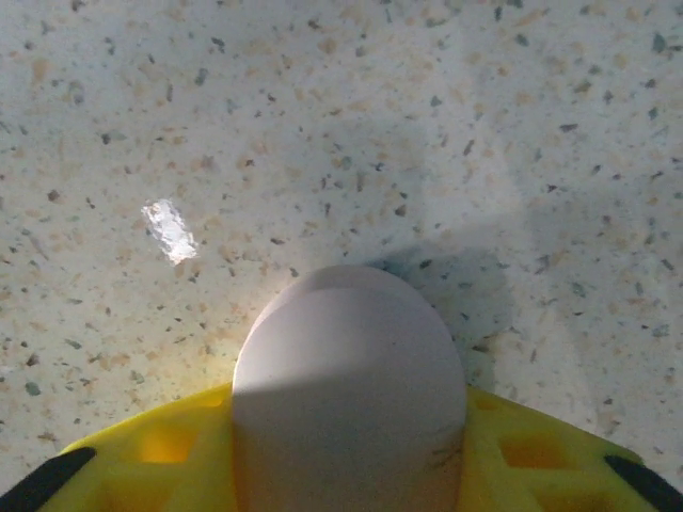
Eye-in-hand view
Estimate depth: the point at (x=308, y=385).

2.5 in

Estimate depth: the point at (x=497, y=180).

3.4 in

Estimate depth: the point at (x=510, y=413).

2.7 in

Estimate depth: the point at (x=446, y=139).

3.3 in

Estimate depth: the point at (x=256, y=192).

3.4 in

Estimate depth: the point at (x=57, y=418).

3.8 in

